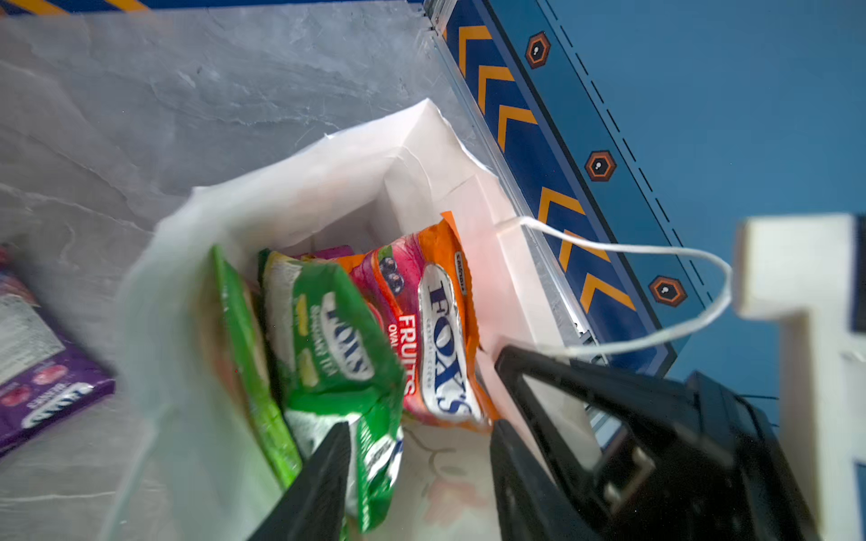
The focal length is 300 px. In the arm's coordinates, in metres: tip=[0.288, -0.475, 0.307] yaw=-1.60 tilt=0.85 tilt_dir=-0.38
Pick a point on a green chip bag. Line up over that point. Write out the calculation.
Green chip bag: at (341, 373)
Going straight down, the gripper lands at: (378, 418)
Gap right in the picture ≈ -0.018 m
Gap up in the picture ≈ 0.018 m
Picture right, in the arm's axes = (cos(yaw), sin(yaw)) = (cos(-1.60), sin(-1.60)) = (-0.029, -1.000)
Picture up, in the arm's axes = (-sin(yaw), cos(yaw)) = (1.000, -0.029)
Move = gap right × picture right + gap up × picture up = -0.018 × (-0.029, -1.000) + 0.018 × (1.000, -0.029) = (0.019, 0.017) m
Goal = tip + move = (0.288, -0.475) + (0.019, 0.017) = (0.307, -0.458) m
Length of the move = √(0.019² + 0.017²) = 0.025 m
Already lined up (within 0.02 m)? 0.025 ≥ 0.02, so no
